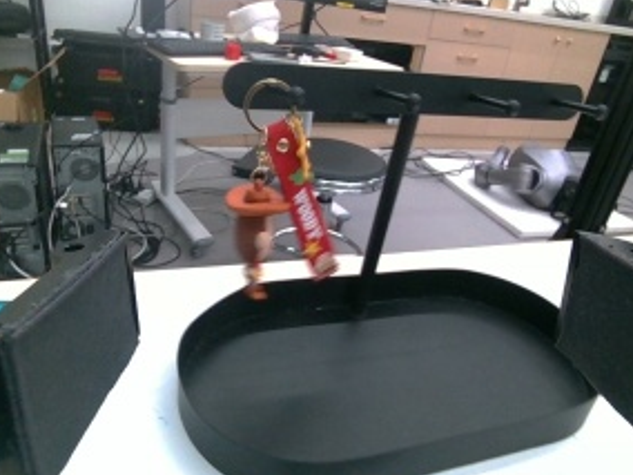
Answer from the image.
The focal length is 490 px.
Between the surface at (x=27, y=16) and the surface at (x=16, y=273), what's the distance?
(a) 8 feet
(b) 11 feet
(c) 5 feet
Answer: (c) 5 feet
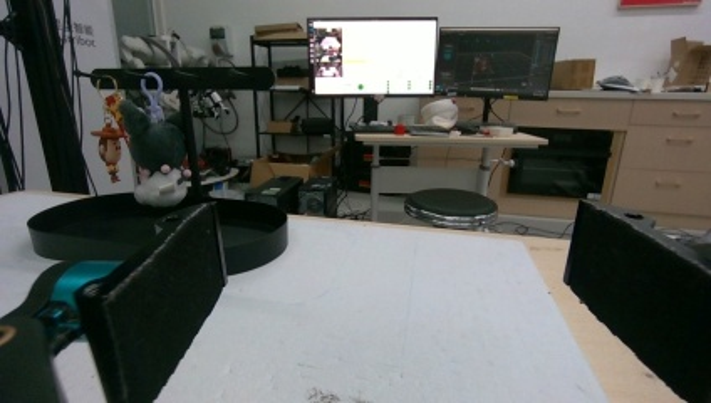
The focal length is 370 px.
Between the surface at (x=311, y=336) and the surface at (x=394, y=94), what's the distance?
(a) 3 feet
(b) 5 feet
Answer: (b) 5 feet
